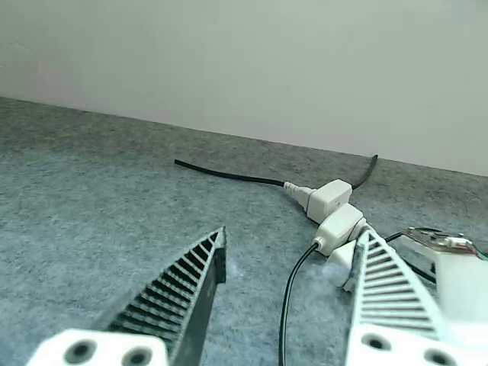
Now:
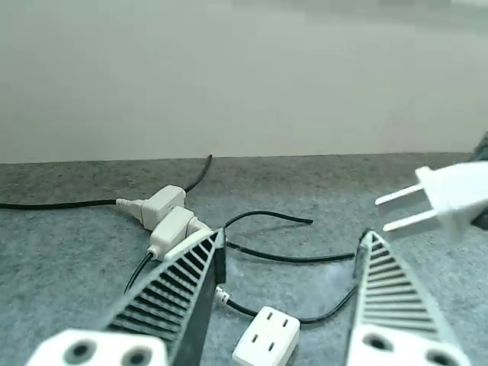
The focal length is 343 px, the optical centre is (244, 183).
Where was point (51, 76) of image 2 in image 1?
[247, 56]
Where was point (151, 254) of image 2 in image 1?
[317, 244]
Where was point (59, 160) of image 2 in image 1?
[234, 134]
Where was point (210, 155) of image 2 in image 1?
[376, 156]
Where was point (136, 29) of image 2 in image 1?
[337, 16]
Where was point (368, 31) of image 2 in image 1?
out of view
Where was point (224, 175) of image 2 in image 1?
[390, 180]
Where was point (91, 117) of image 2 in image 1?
[271, 99]
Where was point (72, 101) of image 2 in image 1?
[259, 82]
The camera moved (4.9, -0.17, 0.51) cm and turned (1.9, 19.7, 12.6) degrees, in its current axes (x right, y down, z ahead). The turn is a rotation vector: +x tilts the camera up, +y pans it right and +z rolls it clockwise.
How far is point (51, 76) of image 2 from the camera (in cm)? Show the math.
In image 1: (247, 56)
Lens distortion: small
With the camera's turn undone = (247, 56) rotated by (-1.9, -19.7, -12.6) degrees = (97, 76)
Parallax in x = 97 - 51 = 46 px
Pixels from centre = 97 - 244 = -147 px
Depth = (focal length * move right - pixels from centre * move ahead) / parallax = (343 * 4.9 - (-147) * 0.51) / 46 = (1680.7 - (-74.97)) / 46 = 1755.67 / 46 = 38.2 cm
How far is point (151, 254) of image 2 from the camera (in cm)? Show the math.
In image 1: (317, 244)
Lens distortion: small
With the camera's turn undone = (317, 244) rotated by (-1.9, -19.7, -12.6) degrees = (211, 250)
Parallax in x = 211 - 151 = 60 px
Pixels from centre = 211 - 244 = -33 px
Depth = (focal length * move right - pixels from centre * move ahead) / parallax = (343 * 4.9 - (-33) * 0.51) / 60 = (1680.7 - (-16.83)) / 60 = 1697.53 / 60 = 28.3 cm
